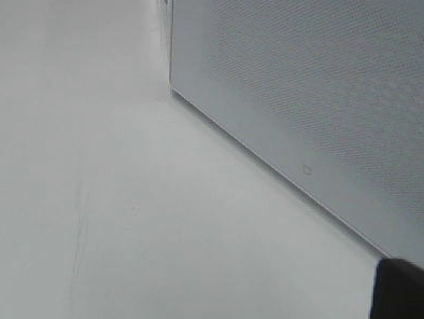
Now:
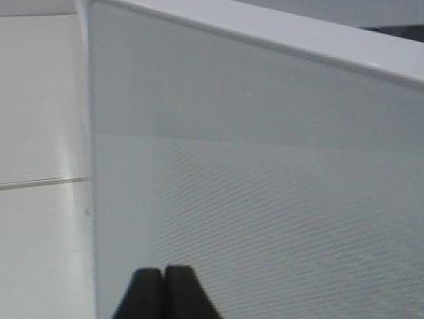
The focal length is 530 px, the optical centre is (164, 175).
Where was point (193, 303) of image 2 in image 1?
on the gripper
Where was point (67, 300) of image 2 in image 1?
[148, 58]
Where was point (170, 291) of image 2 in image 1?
on the gripper
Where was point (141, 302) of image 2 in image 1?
on the gripper
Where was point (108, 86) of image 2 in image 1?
out of view
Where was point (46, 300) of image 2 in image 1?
[134, 57]
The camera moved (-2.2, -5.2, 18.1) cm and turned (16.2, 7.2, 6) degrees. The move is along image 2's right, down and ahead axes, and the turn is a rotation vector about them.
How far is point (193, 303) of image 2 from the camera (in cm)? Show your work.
Same point in image 1: it moves with the camera, so can't triangulate
Depth by eye ≈ 9.8 cm
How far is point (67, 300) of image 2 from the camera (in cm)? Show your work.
Same point in image 1: (148, 58)
Lens distortion: small
Corrected for the turn = (148, 58) rotated by (-16.2, -7.2, -6) degrees = (77, 215)
Shift in y = 215 − 300 = -85 px
Pixels from centre = 215 − 175 = 40 px
Depth = (focal length × move down − pixels from centre × move ahead) ÷ shift = (530 × (-5.2) − 40 × 18.1) ÷ (-85) = (-2756 − 724) ÷ (-85) = -3480 ÷ (-85) = 40.9 cm
